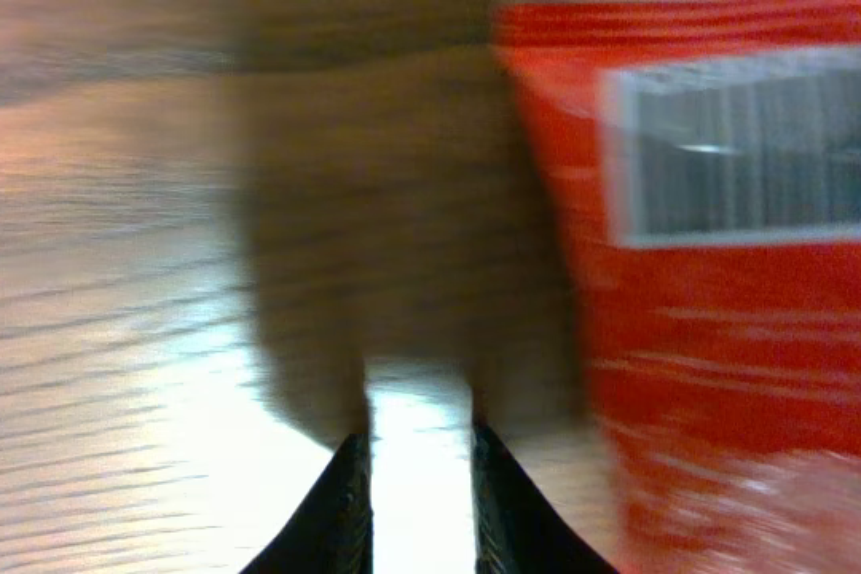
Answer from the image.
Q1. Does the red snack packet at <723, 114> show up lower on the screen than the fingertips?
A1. No.

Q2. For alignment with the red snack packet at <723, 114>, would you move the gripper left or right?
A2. That's right.

